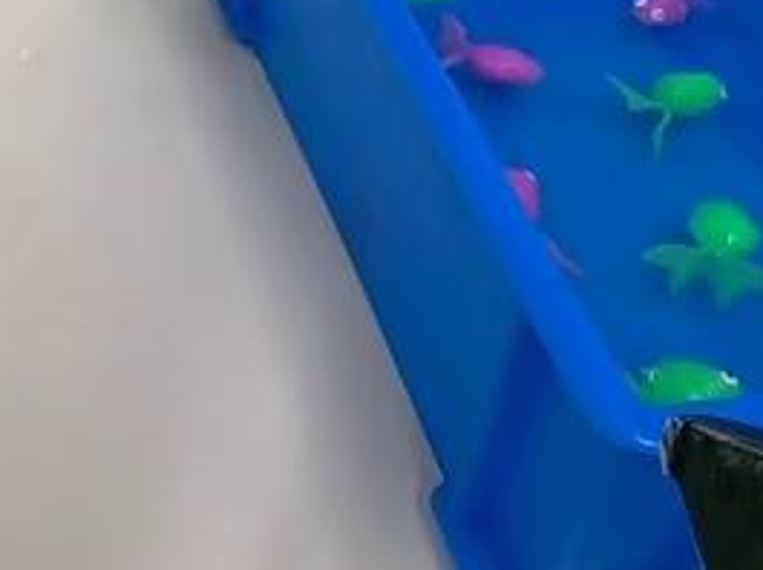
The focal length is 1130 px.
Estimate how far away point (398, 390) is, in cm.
28.4
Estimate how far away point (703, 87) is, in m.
0.344
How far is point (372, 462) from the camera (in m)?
0.270
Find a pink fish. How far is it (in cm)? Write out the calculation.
Location: (502, 67)
Opposite edges: (442, 38), (534, 86)
Size in pixels = √((534 - 442)² + (86 - 38)²) = 104 px
Physical size ≈ 3.3 cm
Depth = focal length · physical size / size in pixels = 1130 · 3.3 / 104 = 35.9 cm
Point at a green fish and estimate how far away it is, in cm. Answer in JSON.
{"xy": [680, 96], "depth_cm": 34.4}
